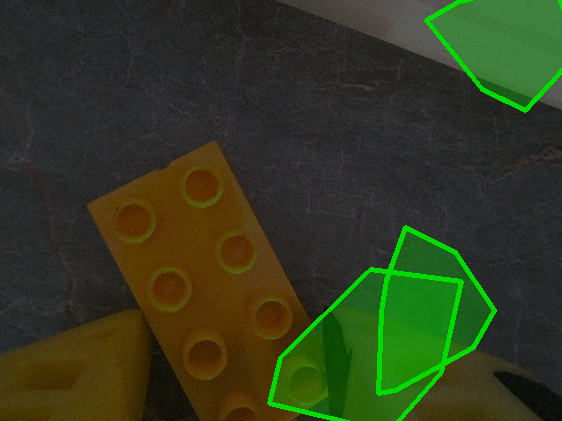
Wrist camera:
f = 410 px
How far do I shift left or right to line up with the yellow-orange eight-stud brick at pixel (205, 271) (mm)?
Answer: Should be 8 millimetres to the left.
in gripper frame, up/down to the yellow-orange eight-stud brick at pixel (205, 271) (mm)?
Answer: Moving 18 millimetres up aligns it.
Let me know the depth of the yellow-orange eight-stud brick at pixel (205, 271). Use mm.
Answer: Depth: 85 millimetres.
